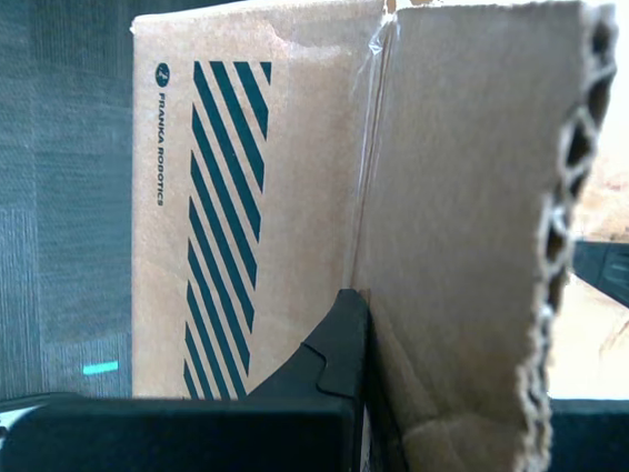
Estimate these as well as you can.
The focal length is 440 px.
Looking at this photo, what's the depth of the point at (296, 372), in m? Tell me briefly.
Its depth is about 0.064 meters.

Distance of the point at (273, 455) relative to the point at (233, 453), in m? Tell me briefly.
It comes to 0.003 meters.

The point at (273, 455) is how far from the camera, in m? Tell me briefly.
Roughly 0.036 meters from the viewpoint.

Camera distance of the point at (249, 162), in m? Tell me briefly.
Around 0.129 meters.

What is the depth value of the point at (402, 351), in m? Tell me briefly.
It's roughly 0.075 meters from the lens.

